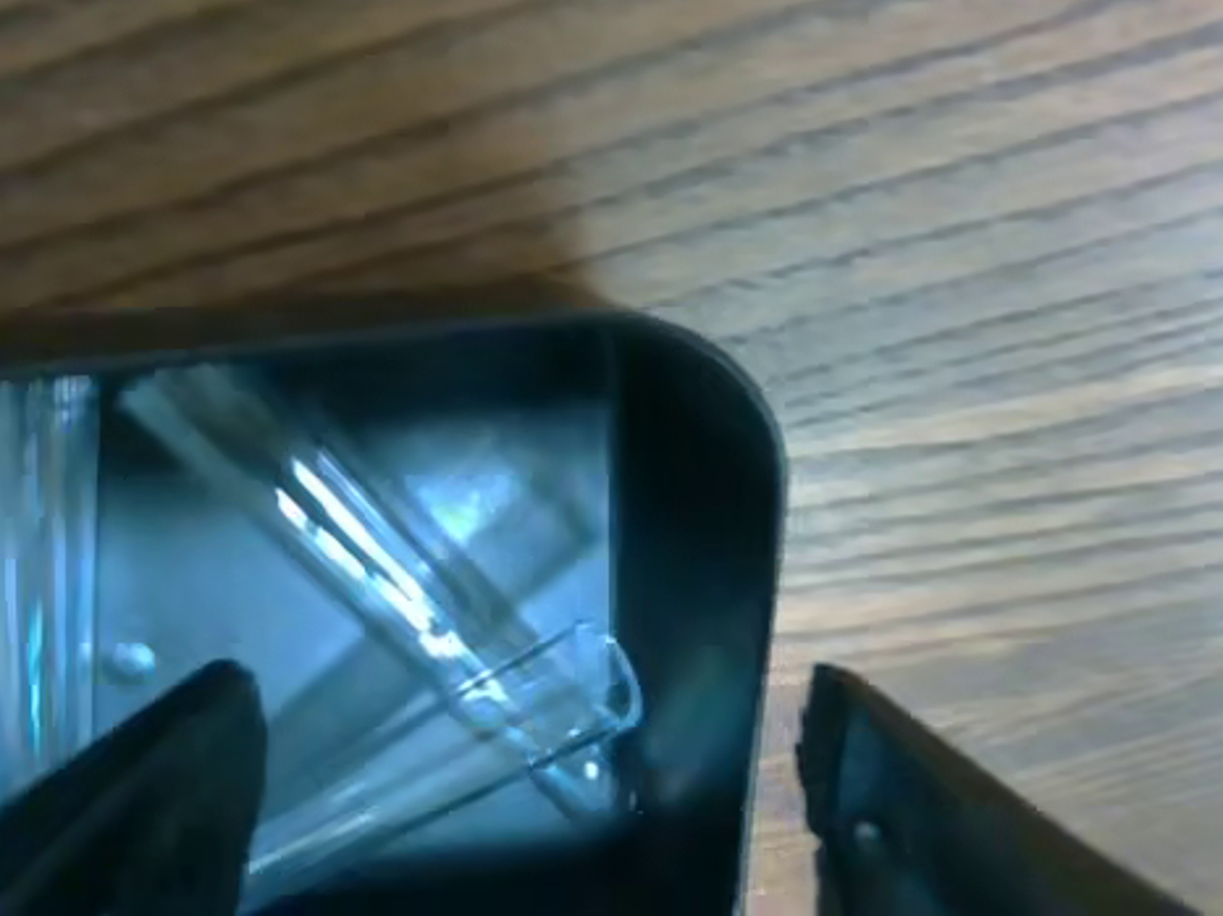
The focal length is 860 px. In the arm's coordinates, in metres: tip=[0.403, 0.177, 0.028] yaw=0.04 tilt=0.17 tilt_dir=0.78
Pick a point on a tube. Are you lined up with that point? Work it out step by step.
Tube: pixel (442, 602)
Going straight down, the gripper lands at: (501, 547)
Offset right in the image ≈ -0.009 m
Offset up in the image ≈ -0.010 m
Image right, in the arm's axes = (cos(yaw), sin(yaw)) = (cos(0.04), sin(0.04)) = (0.999, 0.040)
Image up, in the arm's axes = (-sin(yaw), cos(yaw)) = (-0.040, 0.999)
Move = offset right · image right + offset up · image up = -0.009 · (0.999, 0.040) + (-0.010) · (-0.040, 0.999) = (-0.009, -0.010) m
Target = tip + move = (0.403, 0.177) + (-0.009, -0.010) = (0.394, 0.167) m
Distance to move = √((-0.009)² + (-0.010)²) = 0.013 m
Lined up (within 0.02 m)? 0.013 < 0.02, so yes
